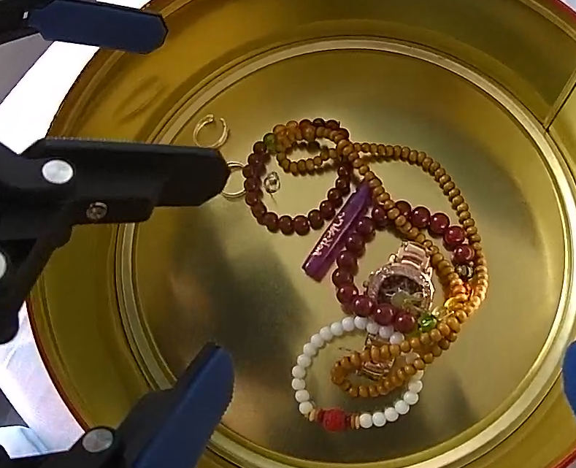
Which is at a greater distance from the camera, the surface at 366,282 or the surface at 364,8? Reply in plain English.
Probably the surface at 364,8.
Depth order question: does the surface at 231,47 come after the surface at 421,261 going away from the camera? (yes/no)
Yes
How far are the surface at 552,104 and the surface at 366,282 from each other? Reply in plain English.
Roughly 14.3cm.
